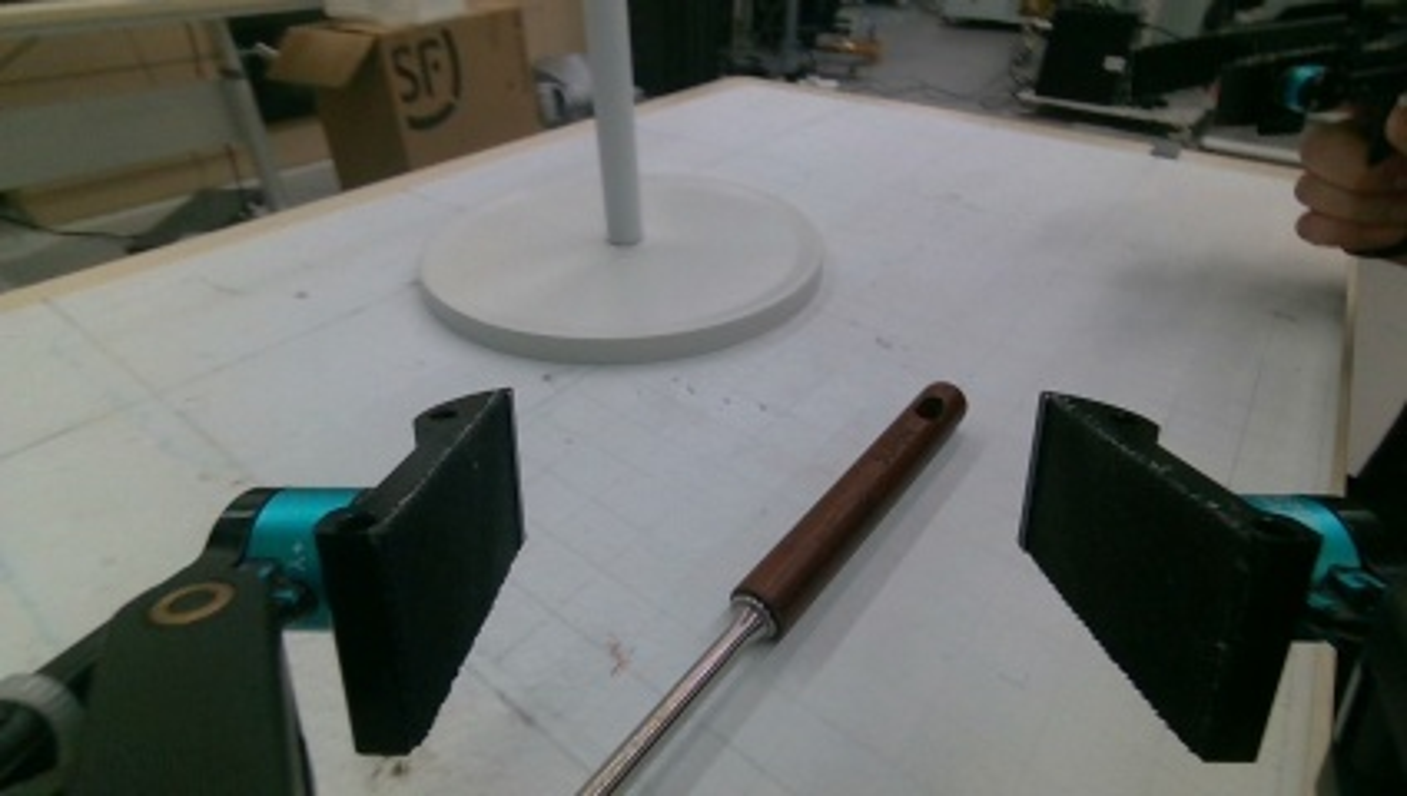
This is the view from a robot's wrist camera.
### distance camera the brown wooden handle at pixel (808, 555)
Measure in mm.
Around 202 mm

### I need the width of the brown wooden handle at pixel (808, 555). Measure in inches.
Around 0.6 in

